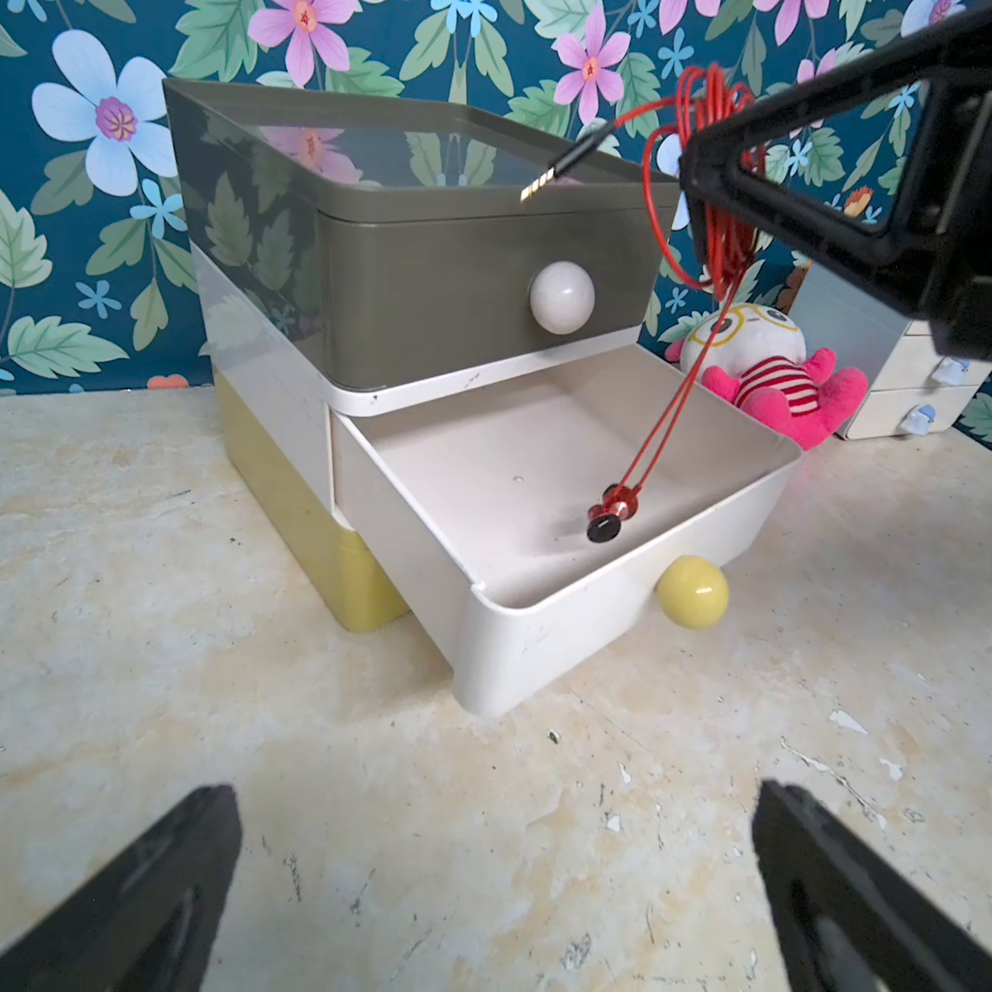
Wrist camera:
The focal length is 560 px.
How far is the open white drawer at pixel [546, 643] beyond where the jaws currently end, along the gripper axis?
The open white drawer at pixel [546, 643] is 9.5 cm ahead.
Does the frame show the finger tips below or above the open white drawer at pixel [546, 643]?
In the frame, the finger tips are below the open white drawer at pixel [546, 643].
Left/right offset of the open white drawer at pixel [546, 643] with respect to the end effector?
1.4 cm to the right or so.
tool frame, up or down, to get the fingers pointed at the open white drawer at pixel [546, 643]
In the gripper's own frame, the vertical direction toward the open white drawer at pixel [546, 643] is down.
